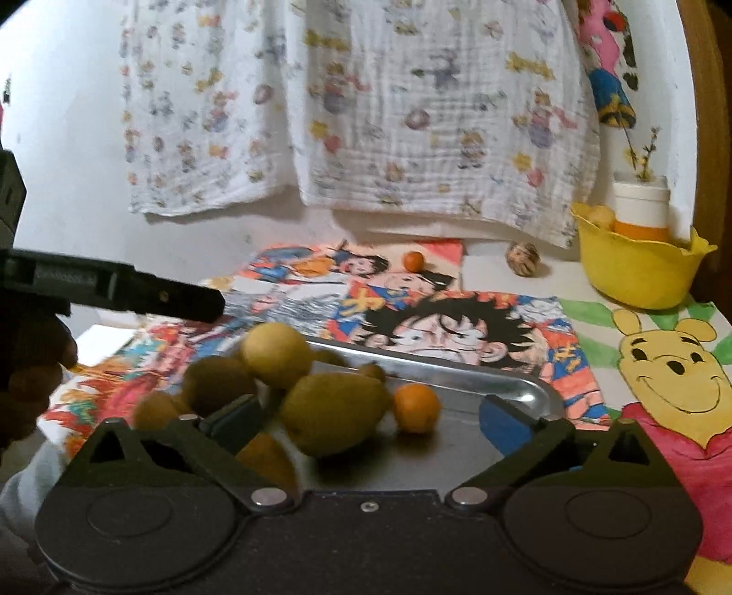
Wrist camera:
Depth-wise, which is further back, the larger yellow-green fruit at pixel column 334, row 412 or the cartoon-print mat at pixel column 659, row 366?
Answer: the cartoon-print mat
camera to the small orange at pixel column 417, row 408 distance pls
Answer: 21.7 cm
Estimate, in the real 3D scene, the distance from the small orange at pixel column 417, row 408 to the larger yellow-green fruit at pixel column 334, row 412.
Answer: 5.7 cm
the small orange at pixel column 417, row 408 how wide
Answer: 3.2 cm
